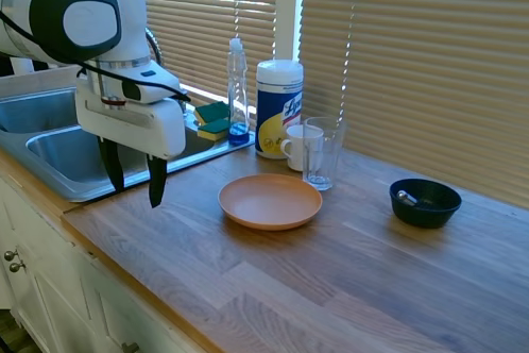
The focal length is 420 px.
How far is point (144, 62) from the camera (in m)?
0.552
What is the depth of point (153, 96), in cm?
52.7
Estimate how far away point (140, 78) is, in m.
0.536
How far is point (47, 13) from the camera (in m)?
0.422
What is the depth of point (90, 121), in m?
0.638
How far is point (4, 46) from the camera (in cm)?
47.9
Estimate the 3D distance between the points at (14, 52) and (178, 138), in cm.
21.4
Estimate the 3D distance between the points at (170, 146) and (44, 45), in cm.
18.5
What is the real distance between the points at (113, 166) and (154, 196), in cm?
9.4
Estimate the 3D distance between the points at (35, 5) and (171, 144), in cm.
21.3
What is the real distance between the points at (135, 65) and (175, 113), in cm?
7.8
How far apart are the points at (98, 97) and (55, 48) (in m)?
0.159
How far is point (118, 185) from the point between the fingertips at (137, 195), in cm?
4.1
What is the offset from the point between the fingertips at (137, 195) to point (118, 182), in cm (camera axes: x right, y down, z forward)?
-3.4, -2.2, 1.0
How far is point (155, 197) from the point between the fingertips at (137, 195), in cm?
5.3
